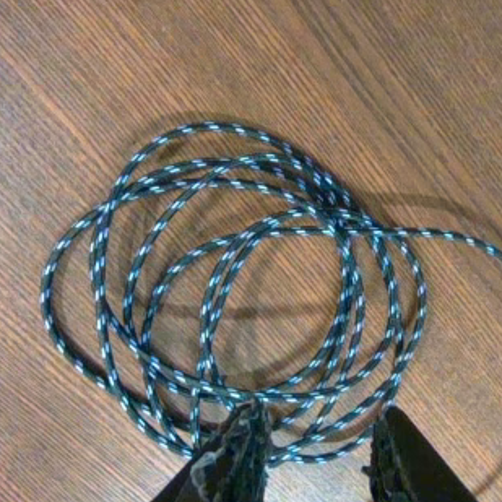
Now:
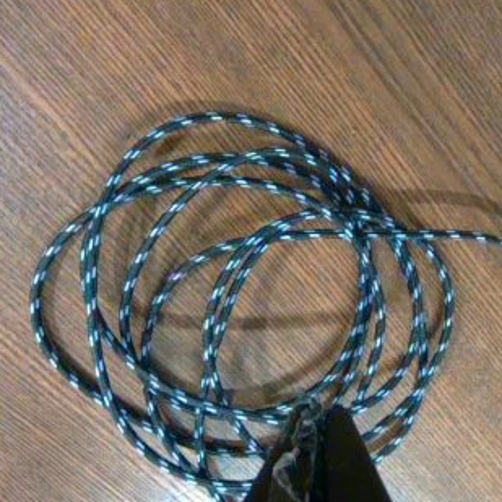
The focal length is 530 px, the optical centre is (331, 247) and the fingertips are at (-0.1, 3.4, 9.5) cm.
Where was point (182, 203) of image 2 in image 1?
[182, 202]
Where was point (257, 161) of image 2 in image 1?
[250, 165]
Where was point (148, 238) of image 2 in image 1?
[151, 232]
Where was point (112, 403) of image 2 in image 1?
[117, 384]
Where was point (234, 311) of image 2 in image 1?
[228, 301]
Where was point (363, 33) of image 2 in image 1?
[342, 55]
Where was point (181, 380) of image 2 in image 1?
[178, 365]
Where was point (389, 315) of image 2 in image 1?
[367, 307]
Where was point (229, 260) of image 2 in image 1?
[224, 253]
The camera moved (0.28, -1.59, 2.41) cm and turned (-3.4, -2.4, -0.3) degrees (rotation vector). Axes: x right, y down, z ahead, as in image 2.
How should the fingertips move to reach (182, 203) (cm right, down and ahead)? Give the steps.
In image 1: (182, 202)
Lens distortion: small
Without the rotation = (182, 202) rotated by (3.4, 2.4, 0.3) degrees = (205, 170)
Shift in y = 170 - 203 = -33 px
Pixels from centre = 170 - 247 = -77 px
Depth = (focal length * move down - pixels from centre * move ahead) / shift = (530 * (-1.59) - (-77) * 2.41) / (-33) = (-842.7 - (-185.57)) / (-33) = -657.13 / (-33) = 19.9 cm
Right of the camera = (x - centre x) * depth / focal length = (182 - 331) * 19.9 / 530 = -5.6 cm
Down from the camera = (y - centre y) * depth / focal length = (203 - 247) * 19.9 / 530 = -1.7 cm
Offset = (right, down, depth) - fingertips = (-5.6, -1.7, 19.9) - (-0.1, 3.4, 9.5) = (-5.5, -5.1, 10.4) cm
Is that point where the fingertips would close? no
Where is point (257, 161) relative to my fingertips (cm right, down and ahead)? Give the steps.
In image 1: (250, 165)
Lens distortion: small
Without the rotation = (250, 165) rotated by (3.4, 2.4, 0.3) degrees = (272, 133)
Shift in y = 133 - 161 = -28 px
Pixels from centre = 133 - 247 = -114 px
Depth = (focal length * move down - pixels from centre * move ahead) / shift = (530 * (-1.59) - (-114) * 2.41) / (-28) = (-842.7 - (-274.74)) / (-28) = -567.96 / (-28) = 20.3 cm
Right of the camera = (x - centre x) * depth / focal length = (257 - 331) * 20.3 / 530 = -2.8 cm
Down from the camera = (y - centre y) * depth / focal length = (161 - 247) * 20.3 / 530 = -3.3 cm
Offset = (right, down, depth) - fingertips = (-2.8, -3.3, 20.3) - (-0.1, 3.4, 9.5) = (-2.7, -6.7, 10.8) cm
Is that point where the fingertips would close? no
